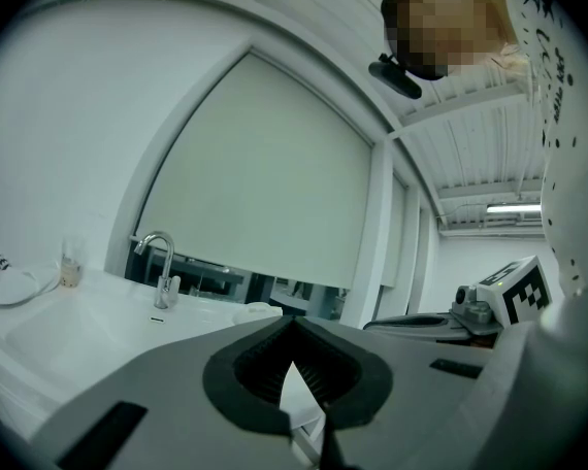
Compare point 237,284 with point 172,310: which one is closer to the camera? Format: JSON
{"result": "point 172,310"}

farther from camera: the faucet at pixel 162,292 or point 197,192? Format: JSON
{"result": "point 197,192"}

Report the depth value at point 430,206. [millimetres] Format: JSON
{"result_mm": 2191}

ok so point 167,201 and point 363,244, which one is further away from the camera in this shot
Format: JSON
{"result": "point 363,244"}

